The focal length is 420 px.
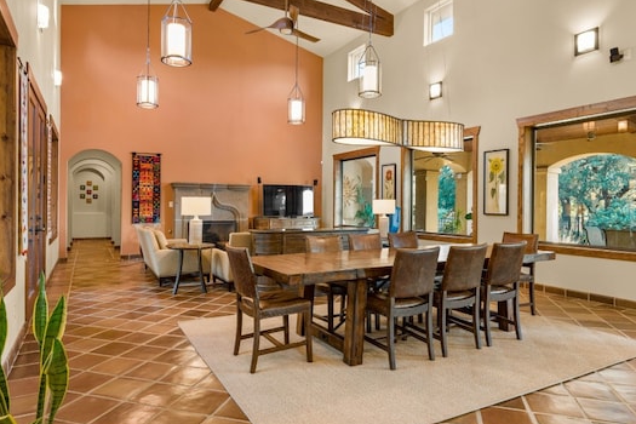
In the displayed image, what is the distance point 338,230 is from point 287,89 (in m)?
5.51

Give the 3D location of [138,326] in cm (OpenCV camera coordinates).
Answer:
(-171, 109, 395)

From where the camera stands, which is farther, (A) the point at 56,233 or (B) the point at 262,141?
(B) the point at 262,141

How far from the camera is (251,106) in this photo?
401 inches

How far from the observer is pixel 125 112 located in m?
8.85

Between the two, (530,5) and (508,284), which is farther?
(530,5)

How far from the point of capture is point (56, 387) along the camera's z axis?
1.27 m

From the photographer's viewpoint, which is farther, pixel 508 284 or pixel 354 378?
pixel 508 284

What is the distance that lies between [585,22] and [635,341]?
383 cm

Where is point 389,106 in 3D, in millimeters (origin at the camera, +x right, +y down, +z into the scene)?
(1474, -2199, 8665)

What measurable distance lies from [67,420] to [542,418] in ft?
8.53

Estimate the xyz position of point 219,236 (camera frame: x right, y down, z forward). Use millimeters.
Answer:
(-2294, 576, 9690)

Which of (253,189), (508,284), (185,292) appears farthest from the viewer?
(253,189)

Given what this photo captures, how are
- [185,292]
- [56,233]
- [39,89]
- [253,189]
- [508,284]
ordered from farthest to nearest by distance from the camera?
[253,189] > [56,233] > [185,292] > [39,89] > [508,284]

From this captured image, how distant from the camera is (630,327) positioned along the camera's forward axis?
13.7ft

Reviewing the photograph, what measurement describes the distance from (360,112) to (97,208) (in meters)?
12.4

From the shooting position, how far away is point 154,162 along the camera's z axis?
909cm

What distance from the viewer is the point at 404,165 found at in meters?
8.20

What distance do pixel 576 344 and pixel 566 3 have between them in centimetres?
437

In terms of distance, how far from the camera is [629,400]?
2.62 m

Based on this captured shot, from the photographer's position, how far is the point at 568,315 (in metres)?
4.57

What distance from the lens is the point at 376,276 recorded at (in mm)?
3065

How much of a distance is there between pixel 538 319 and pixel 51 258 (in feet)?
22.9
